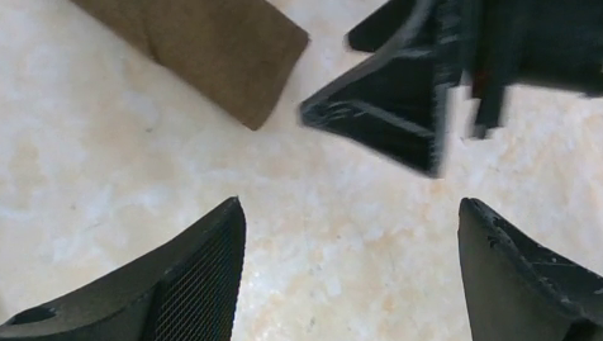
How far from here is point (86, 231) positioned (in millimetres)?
331

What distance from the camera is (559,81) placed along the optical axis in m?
0.227

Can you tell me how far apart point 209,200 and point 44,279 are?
10.4 cm

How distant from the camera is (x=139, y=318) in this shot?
0.080 metres

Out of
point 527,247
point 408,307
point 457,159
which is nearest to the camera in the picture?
point 527,247

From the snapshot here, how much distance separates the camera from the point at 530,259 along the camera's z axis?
0.098 meters

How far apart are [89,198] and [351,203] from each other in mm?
190

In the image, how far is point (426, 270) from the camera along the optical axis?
18.25 inches

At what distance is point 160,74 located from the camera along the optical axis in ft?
1.185

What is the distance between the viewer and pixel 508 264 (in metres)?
0.098

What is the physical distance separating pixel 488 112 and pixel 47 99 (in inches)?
9.67

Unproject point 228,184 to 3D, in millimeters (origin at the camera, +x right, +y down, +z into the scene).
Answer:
(-48, 9, 379)

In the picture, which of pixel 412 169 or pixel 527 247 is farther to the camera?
pixel 412 169

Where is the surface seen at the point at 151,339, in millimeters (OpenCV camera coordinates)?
(-22, 25, 85)

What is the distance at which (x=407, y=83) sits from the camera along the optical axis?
0.233 meters

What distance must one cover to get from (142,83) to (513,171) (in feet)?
1.203

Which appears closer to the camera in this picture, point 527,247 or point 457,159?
point 527,247

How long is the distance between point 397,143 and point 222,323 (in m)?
0.152

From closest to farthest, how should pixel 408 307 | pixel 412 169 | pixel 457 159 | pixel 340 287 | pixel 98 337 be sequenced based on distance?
pixel 98 337
pixel 412 169
pixel 340 287
pixel 408 307
pixel 457 159

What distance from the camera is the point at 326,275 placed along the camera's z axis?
0.412 m

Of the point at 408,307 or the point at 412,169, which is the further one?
the point at 408,307

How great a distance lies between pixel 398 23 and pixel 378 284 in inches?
8.56

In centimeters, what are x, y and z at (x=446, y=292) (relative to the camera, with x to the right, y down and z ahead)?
(12.7, 10.6, 47.3)
